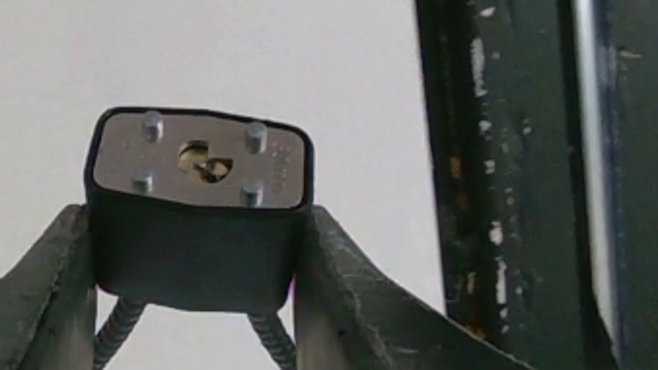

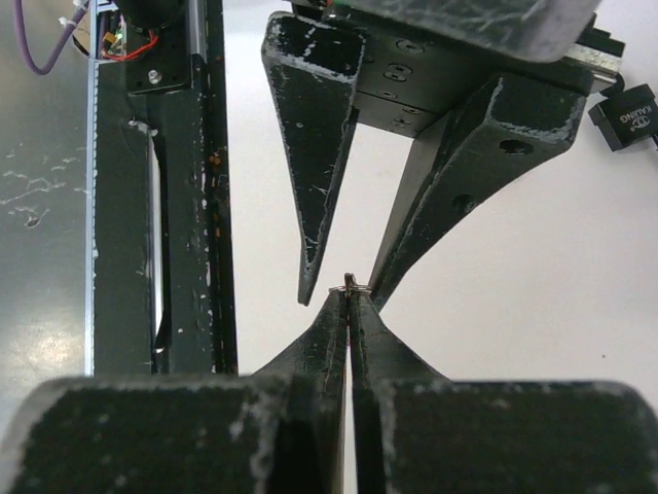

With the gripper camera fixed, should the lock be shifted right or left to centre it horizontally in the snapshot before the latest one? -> right
